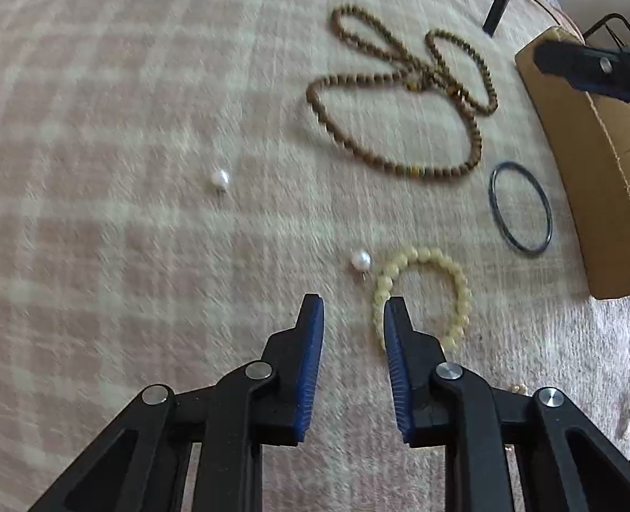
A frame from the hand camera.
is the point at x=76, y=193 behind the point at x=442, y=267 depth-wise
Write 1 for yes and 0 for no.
0
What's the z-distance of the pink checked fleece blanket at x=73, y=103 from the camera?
0.133m
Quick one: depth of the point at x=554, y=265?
0.209m
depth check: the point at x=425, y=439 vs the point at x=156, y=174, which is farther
the point at x=156, y=174
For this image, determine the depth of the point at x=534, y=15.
0.345m
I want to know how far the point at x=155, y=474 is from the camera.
0.052m
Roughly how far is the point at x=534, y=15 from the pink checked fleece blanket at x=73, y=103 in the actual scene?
0.589m
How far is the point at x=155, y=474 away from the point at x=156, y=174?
0.128m
